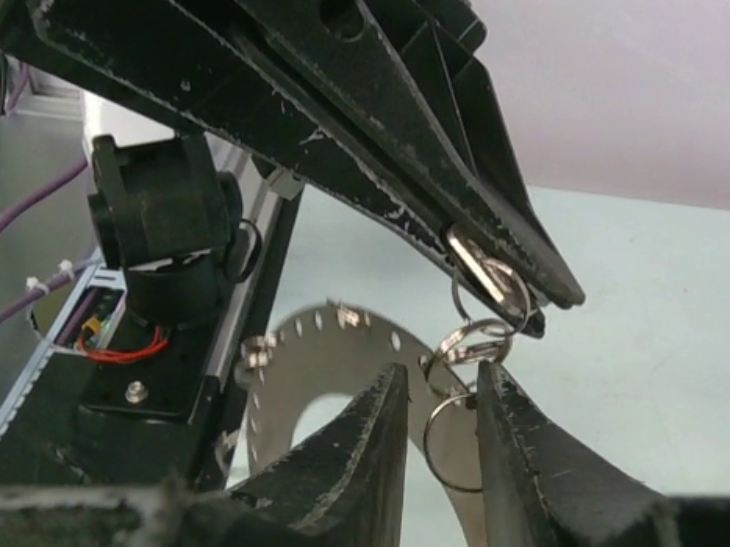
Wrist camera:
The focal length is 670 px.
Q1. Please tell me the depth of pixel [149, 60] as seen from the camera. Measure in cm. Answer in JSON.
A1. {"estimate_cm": 13.7}

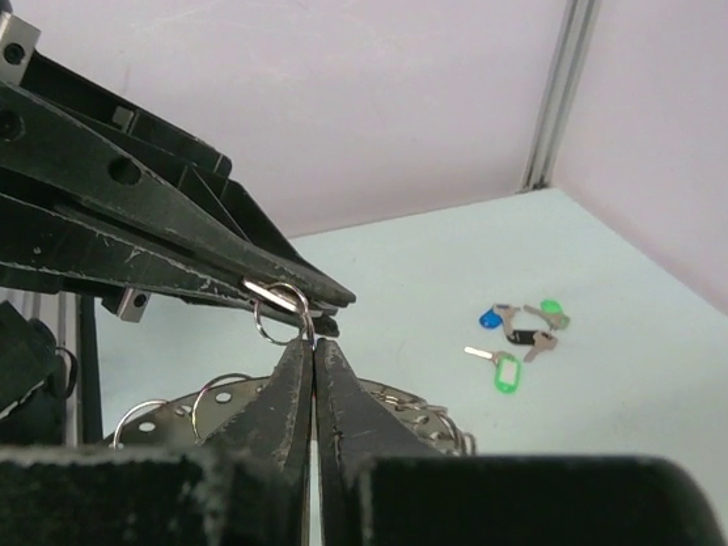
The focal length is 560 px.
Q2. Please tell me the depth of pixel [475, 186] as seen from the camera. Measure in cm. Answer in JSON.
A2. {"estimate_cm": 94.0}

